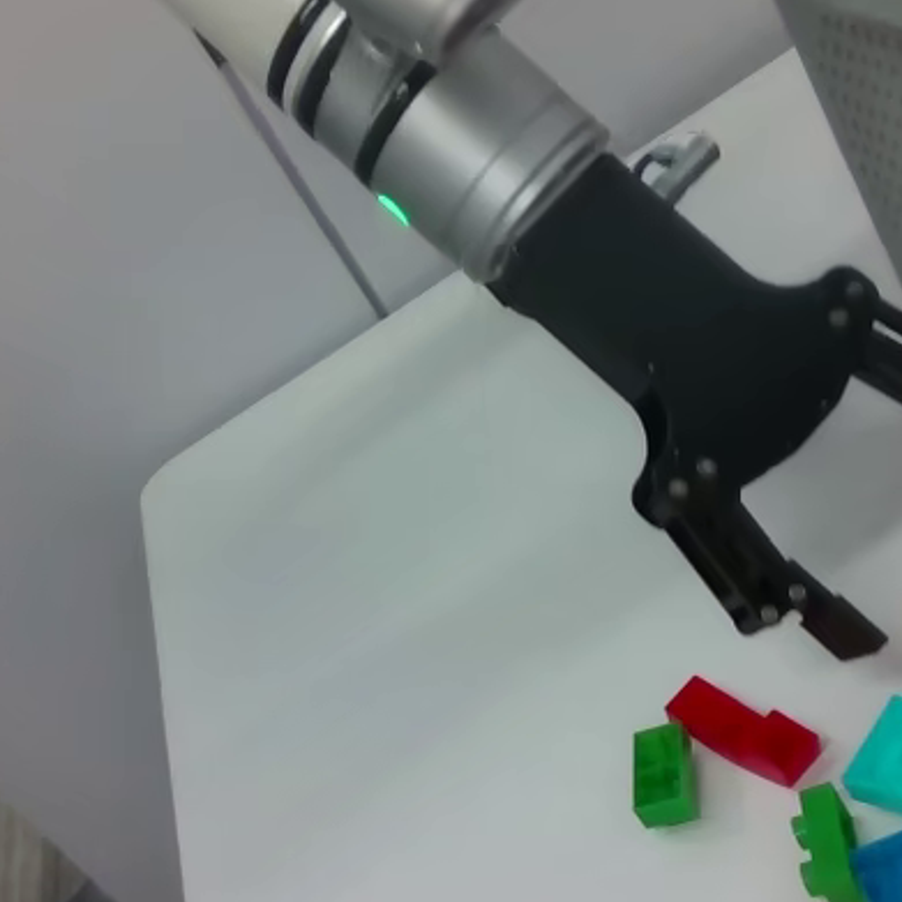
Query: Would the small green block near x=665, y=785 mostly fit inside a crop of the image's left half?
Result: No
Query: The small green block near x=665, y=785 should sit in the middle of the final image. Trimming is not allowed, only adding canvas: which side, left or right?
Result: Right
